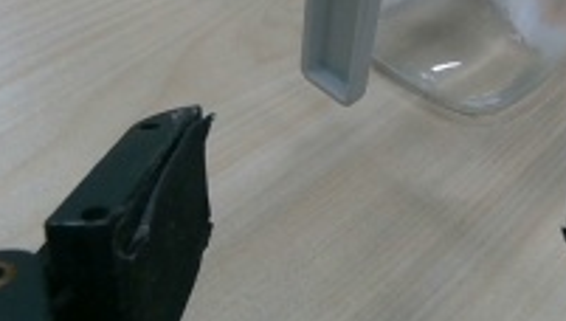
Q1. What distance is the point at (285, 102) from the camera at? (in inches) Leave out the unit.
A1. 8.3

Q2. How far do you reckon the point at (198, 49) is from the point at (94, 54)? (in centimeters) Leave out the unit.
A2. 3.7

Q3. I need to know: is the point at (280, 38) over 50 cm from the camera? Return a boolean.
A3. False

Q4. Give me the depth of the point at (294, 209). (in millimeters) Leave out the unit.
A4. 183

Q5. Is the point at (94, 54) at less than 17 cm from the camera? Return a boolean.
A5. False

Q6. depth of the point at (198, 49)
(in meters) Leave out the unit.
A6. 0.229

